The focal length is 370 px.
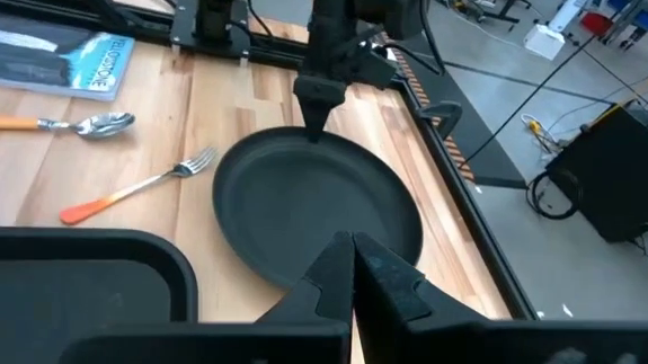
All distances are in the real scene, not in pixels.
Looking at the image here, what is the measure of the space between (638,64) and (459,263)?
6256 mm

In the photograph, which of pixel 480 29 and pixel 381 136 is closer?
pixel 381 136

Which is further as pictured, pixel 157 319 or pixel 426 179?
pixel 426 179

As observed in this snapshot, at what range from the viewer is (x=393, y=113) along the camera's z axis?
671 mm

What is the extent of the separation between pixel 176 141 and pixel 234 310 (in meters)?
0.231

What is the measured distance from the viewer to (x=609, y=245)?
216.4cm

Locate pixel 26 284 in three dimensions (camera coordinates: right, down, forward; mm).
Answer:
(-245, 84, 293)

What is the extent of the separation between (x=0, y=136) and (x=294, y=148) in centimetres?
32.6

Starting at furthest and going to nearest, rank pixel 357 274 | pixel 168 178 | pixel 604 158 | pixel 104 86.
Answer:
1. pixel 604 158
2. pixel 104 86
3. pixel 168 178
4. pixel 357 274

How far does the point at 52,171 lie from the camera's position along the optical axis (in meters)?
0.373

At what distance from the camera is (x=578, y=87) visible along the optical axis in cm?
389.5

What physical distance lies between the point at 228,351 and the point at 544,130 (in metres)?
3.414

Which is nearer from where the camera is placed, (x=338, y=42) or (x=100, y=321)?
(x=100, y=321)

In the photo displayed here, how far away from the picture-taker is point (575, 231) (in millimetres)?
2140

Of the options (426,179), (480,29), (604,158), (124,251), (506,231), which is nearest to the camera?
(124,251)

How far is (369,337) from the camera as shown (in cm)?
8.3

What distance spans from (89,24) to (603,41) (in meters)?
6.746

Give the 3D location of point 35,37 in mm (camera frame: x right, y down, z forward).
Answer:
(-396, -198, 490)

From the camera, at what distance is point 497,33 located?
423.0cm

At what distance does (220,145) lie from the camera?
0.478m

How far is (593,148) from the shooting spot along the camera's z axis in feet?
7.046

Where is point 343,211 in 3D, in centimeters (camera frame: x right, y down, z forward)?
(2.4, 3.7, 46.3)

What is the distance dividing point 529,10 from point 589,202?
3.850 m
